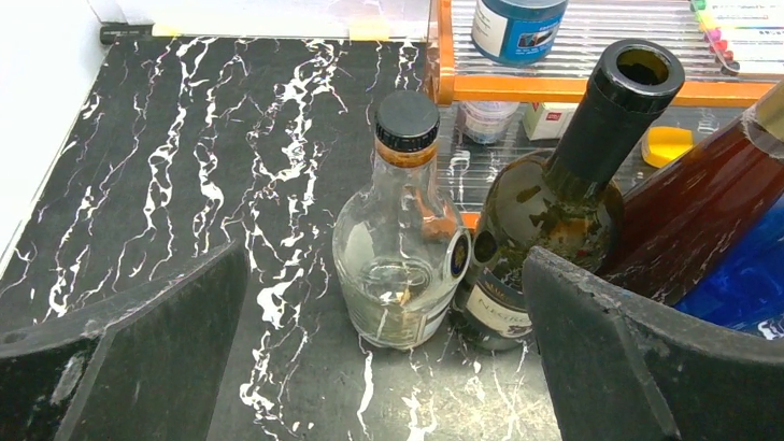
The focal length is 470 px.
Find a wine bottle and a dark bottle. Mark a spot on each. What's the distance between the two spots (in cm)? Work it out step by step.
Wine bottle: at (697, 205), depth ~ 23.1 cm
Dark bottle: at (554, 200), depth ~ 22.8 cm
Offset across the image ~ 7.3 cm
Depth offset = 23.1 - 22.8 = 0.3 cm
Straight-line distance = sqrt(offset across the image**2 + depth offset**2) = sqrt(7.3**2 + 0.3**2) = 7.3 cm
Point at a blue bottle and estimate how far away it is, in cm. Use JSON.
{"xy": [779, 287], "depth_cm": 25.3}
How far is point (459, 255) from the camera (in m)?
0.285
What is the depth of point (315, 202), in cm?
46.9
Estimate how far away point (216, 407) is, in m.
0.372
